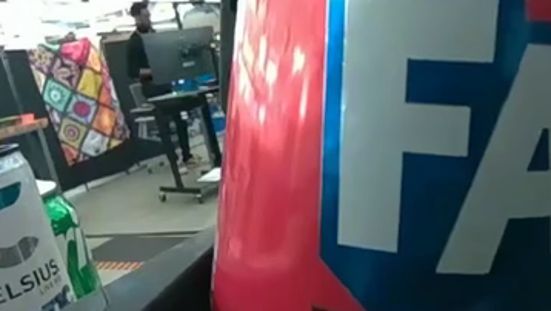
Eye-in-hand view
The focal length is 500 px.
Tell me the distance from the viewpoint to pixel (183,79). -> 4.307 m
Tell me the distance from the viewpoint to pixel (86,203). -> 5.026 m
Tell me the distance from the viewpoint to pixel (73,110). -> 5.386 m
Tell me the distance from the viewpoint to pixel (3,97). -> 4.931 m
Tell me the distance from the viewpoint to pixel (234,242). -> 0.076 m
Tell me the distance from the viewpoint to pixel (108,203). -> 4.852 m
